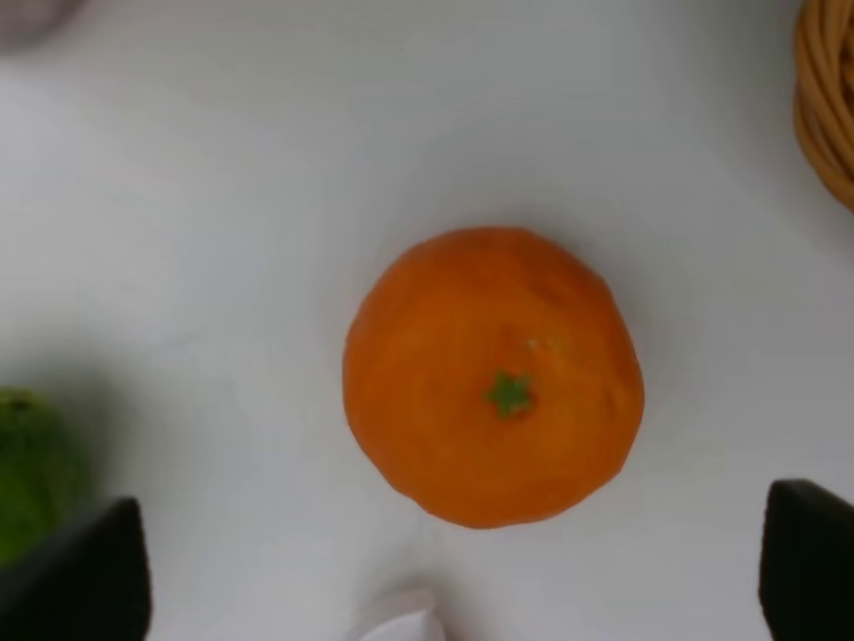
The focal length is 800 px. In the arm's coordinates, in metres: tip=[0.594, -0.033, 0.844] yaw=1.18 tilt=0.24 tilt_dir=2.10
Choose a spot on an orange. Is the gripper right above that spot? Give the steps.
Orange: pixel (494, 377)
Spot straight below the gripper: (402, 400)
Gap right in the picture: about 0.021 m
Gap up in the picture: about 0.005 m
Picture right, in the arm's axes = (cos(yaw), sin(yaw)) = (cos(1.18), sin(1.18)) = (0.381, 0.925)
Picture up, in the arm's axes = (-sin(yaw), cos(yaw)) = (-0.925, 0.381)
Move = gap right * picture right + gap up * picture up = 0.021 * (0.381, 0.925) + 0.005 * (-0.925, 0.381) = (0.003, 0.021) m
Target = tip + move = (0.594, -0.033) + (0.003, 0.021) = (0.597, -0.012) m
Distance to move = sqrt(0.003^2 + 0.021^2) = 0.021 m
Lined up (within 0.02 m)? 0.021 >= 0.02, so no
